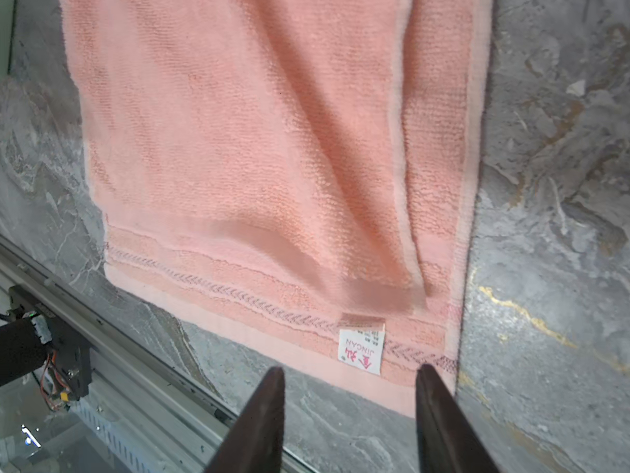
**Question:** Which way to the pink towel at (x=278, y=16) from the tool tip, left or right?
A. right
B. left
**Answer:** B. left

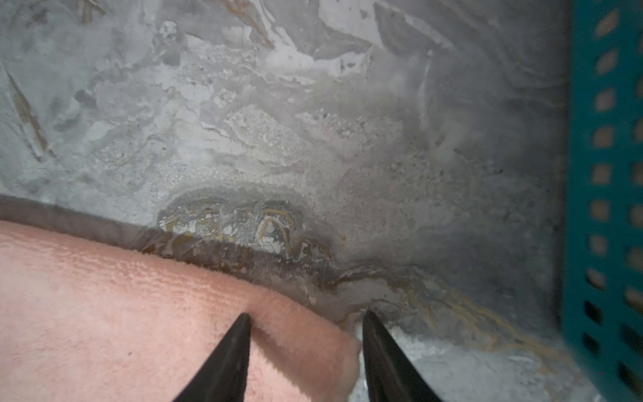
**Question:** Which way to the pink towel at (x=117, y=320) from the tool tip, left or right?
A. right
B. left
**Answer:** B. left

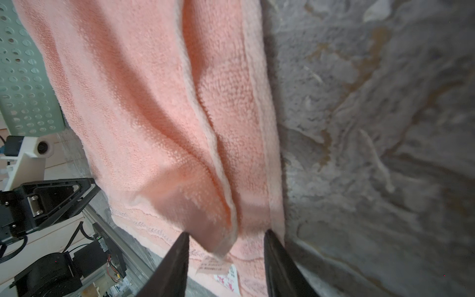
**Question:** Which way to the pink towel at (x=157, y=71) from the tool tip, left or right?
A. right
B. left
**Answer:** B. left

